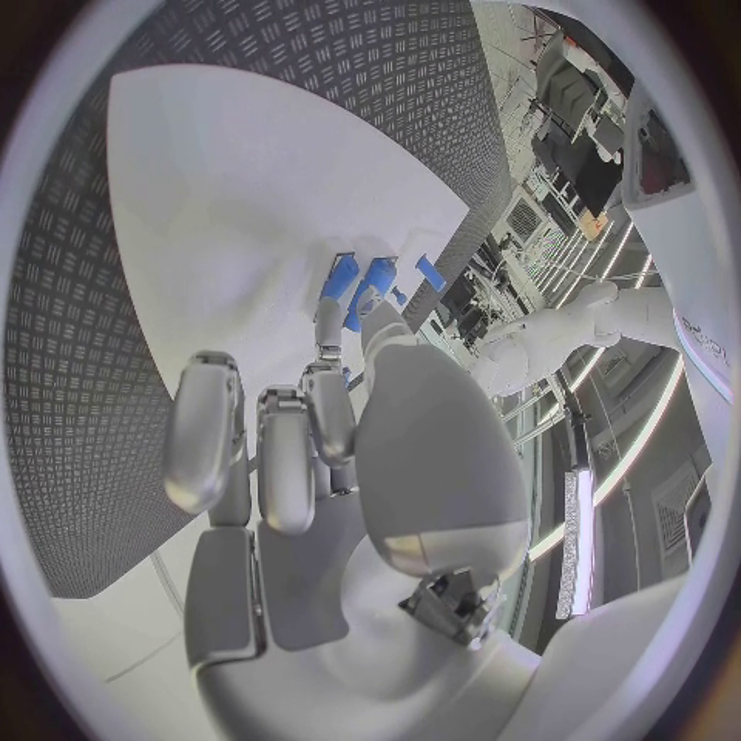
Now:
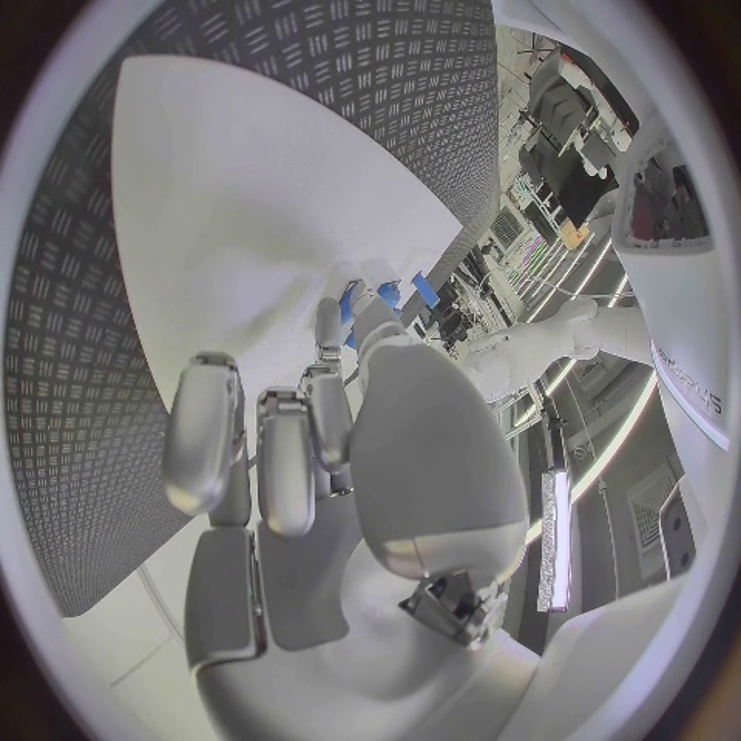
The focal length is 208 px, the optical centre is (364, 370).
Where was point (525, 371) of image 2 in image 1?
[544, 361]
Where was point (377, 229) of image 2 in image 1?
[366, 204]
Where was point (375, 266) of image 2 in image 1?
[370, 243]
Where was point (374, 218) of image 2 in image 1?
[360, 192]
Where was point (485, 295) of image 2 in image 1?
[502, 287]
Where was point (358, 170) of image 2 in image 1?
[334, 143]
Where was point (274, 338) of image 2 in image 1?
[268, 316]
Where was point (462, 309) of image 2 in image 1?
[481, 305]
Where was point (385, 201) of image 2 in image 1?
[370, 174]
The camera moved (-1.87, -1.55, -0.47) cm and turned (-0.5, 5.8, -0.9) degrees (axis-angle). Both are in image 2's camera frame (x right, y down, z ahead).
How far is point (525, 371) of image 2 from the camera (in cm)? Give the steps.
In image 1: (544, 361)
Lens distortion: too large to triangulate
Depth ≈ 35.5 cm
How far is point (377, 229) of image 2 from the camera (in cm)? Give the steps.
In image 1: (366, 204)
Lens distortion: too large to triangulate
Depth ≈ 12.9 cm
